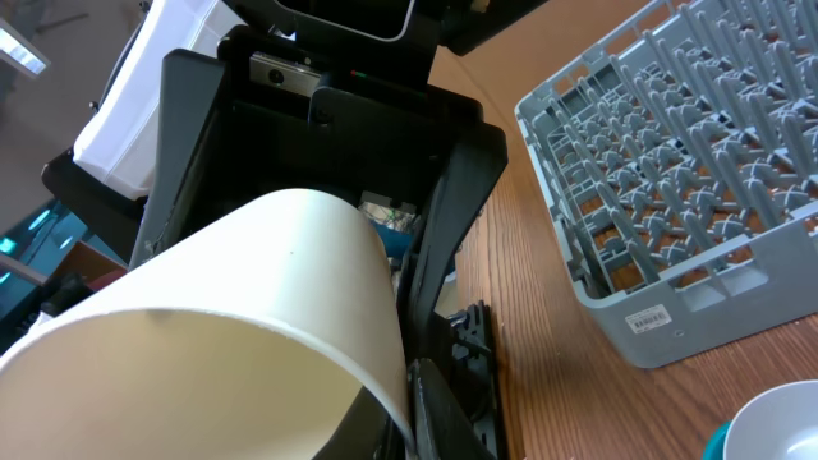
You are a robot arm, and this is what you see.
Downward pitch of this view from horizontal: 25 degrees
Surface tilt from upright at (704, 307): 7 degrees
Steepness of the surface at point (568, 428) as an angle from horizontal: 0 degrees
